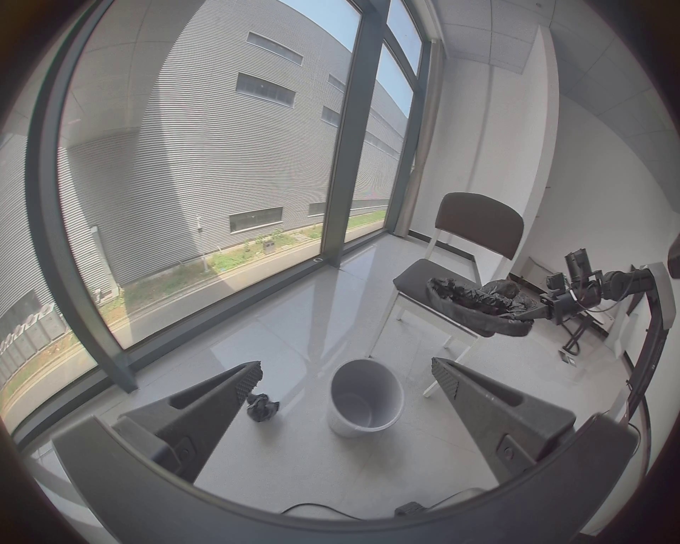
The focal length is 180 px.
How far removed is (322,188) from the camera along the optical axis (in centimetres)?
115.5

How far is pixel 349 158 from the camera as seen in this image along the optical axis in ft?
3.287

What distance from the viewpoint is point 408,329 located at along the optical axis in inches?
40.31

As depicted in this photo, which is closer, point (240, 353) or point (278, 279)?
point (240, 353)

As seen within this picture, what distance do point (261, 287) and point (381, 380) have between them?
31.73 inches

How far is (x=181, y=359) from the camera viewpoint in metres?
0.579

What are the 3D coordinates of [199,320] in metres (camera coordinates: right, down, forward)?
(-0.668, 0.224, 0.719)

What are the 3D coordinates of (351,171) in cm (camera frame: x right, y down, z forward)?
(6.7, -61.6, 102.9)

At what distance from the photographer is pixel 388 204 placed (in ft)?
7.485

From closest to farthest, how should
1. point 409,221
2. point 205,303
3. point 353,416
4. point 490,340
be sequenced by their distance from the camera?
point 353,416, point 205,303, point 490,340, point 409,221

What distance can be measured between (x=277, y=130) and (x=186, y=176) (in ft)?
1.526

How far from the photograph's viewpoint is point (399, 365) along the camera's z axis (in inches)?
31.61

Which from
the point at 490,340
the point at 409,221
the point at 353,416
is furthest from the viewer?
the point at 409,221

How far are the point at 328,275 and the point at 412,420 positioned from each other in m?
1.044

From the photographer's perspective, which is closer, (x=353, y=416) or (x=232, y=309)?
(x=353, y=416)

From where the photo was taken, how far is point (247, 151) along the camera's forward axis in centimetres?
64.5

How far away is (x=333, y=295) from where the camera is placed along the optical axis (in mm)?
1168

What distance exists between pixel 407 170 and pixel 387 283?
4.990 feet

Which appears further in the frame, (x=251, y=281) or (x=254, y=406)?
(x=251, y=281)

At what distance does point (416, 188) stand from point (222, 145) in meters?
2.220

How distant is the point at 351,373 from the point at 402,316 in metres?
0.668

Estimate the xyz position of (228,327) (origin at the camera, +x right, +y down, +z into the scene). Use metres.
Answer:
(-0.551, 0.266, 0.797)

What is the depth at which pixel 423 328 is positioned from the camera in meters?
1.057
